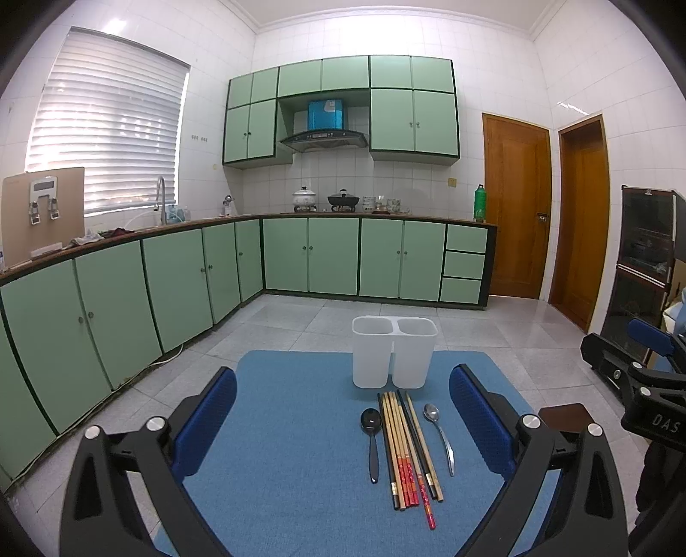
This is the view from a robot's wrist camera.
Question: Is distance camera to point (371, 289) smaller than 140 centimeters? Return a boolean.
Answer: False

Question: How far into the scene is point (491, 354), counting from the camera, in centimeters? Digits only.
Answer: 146.4

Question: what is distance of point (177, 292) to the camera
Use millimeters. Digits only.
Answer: 1358

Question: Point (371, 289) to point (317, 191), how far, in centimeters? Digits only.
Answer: 121.5

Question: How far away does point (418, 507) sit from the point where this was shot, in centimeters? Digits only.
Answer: 23.4

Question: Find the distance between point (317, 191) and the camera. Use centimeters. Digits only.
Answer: 265.6

